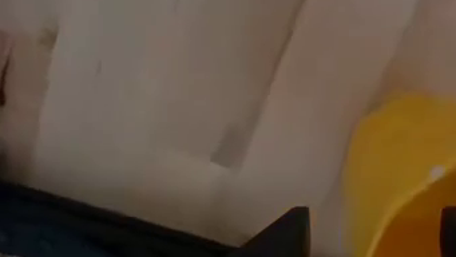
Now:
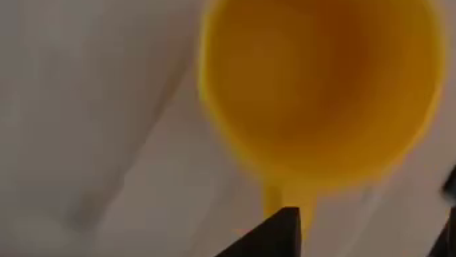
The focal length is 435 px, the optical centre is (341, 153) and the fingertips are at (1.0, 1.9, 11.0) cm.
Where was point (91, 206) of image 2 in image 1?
[234, 140]
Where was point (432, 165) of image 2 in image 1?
out of view
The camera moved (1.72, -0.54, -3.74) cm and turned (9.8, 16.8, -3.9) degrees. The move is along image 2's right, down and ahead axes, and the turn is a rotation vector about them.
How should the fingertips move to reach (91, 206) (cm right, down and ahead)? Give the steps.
In image 1: (234, 140)
Lens distortion: small, but the shift is too small to rely on once the turn is undone
Depth: about 22.1 cm
Right of the camera = (x - centre x) * depth / focal length = (91 - 341) * 22.1 / 435 = -12.7 cm
Down from the camera = (y - centre y) * depth / focal length = (206 - 153) * 22.1 / 435 = 2.7 cm
Offset = (right, down, depth) - fingertips = (-12.7, 2.7, 22.1) - (1.0, 1.9, 11.0) = (-13.7, 0.8, 11.1) cm
Between the fingers? no
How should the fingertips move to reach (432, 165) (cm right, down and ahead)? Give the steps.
In image 1: out of view, so can't triangulate
Depth: about 30.5 cm
Right of the camera = (x - centre x) * depth / focal length = (432 - 341) * 30.5 / 435 = 6.4 cm
Down from the camera = (y - centre y) * depth / focal length = (165 - 153) * 30.5 / 435 = 0.8 cm
Offset = (right, down, depth) - fingertips = (6.4, 0.8, 30.5) - (1.0, 1.9, 11.0) = (5.4, -1.1, 19.5) cm
Between the fingers? no
